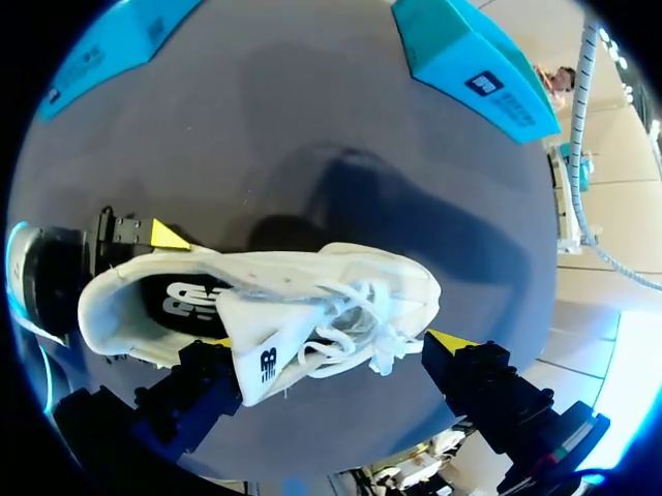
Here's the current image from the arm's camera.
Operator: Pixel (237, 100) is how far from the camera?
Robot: About 16.9 cm.
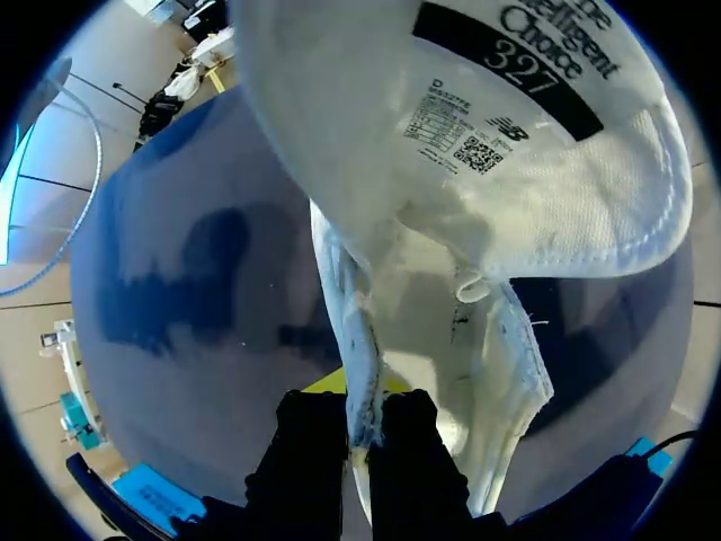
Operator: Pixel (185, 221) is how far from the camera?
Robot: About 20.2 cm.
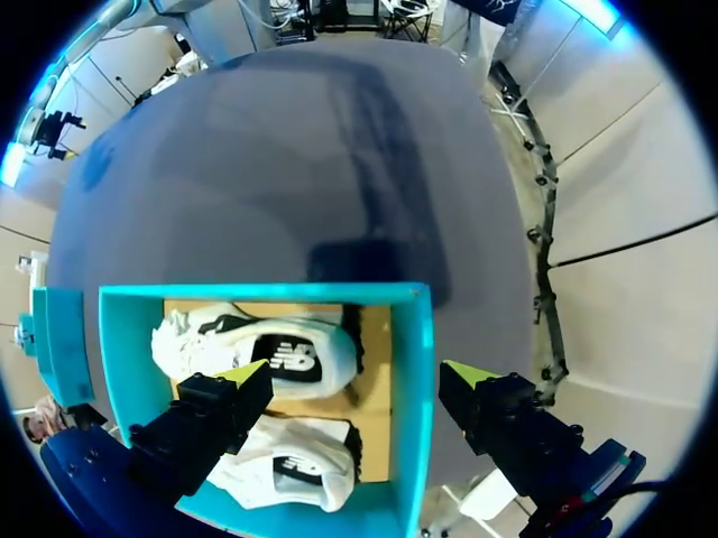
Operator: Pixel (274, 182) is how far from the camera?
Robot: About 32.4 cm.
